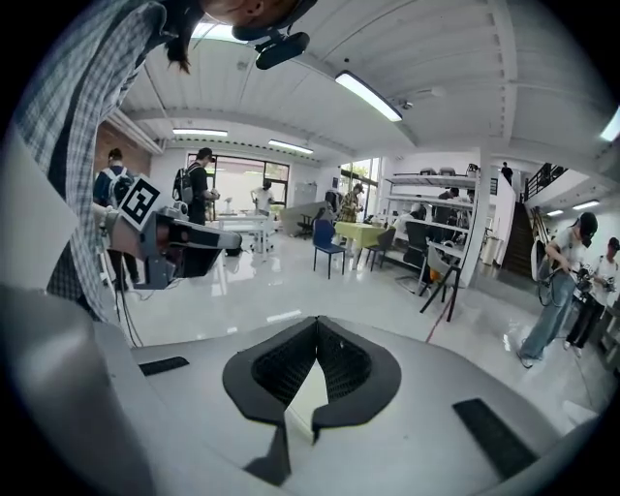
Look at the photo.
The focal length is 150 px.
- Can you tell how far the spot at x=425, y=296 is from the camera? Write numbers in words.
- one hundred seventy-five centimetres
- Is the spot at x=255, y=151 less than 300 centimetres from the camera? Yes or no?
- no
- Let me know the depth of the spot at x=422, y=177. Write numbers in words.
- two hundred twenty-seven centimetres
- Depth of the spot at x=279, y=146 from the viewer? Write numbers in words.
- four hundred centimetres
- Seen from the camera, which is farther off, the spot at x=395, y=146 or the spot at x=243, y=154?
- the spot at x=243, y=154
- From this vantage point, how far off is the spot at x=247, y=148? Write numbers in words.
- three hundred eighty-five centimetres
